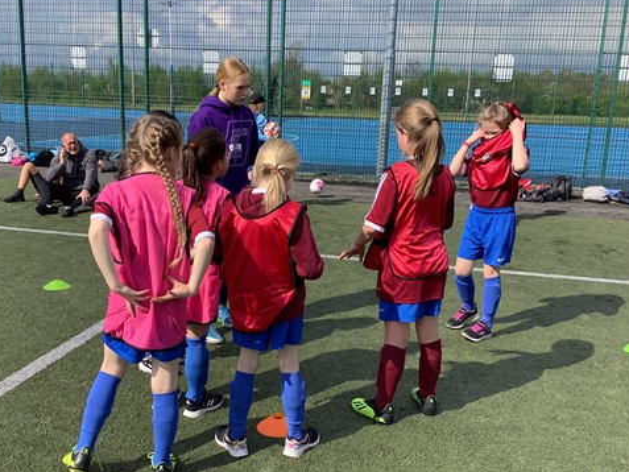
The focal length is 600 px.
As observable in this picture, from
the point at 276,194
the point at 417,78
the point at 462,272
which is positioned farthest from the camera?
the point at 417,78

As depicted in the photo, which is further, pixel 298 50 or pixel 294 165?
pixel 298 50

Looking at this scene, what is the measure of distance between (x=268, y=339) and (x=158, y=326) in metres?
0.60

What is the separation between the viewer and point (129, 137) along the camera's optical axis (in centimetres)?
259

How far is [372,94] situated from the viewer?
11883 millimetres

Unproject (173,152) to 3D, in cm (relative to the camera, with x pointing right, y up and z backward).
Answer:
(-62, 37, -260)

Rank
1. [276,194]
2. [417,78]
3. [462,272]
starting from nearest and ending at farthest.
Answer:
[276,194] < [462,272] < [417,78]

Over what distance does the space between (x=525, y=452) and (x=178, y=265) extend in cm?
202

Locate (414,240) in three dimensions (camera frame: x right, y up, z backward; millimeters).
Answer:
(532, -24, -3224)

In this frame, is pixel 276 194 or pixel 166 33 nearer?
pixel 276 194

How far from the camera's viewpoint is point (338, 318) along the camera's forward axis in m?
4.98

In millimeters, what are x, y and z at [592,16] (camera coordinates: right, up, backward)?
(4817, 3809, -10646)

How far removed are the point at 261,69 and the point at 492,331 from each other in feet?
28.1

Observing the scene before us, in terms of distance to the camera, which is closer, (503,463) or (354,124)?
(503,463)

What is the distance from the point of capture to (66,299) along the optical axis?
5.01 m

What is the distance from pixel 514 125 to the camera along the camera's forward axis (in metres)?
4.35

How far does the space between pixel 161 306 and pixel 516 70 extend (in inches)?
406

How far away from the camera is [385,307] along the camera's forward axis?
331 cm

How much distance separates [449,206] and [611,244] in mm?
5520

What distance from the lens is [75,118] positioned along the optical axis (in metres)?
14.3

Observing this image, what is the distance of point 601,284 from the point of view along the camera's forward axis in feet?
20.2

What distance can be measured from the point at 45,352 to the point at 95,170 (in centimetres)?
518

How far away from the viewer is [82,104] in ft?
44.6
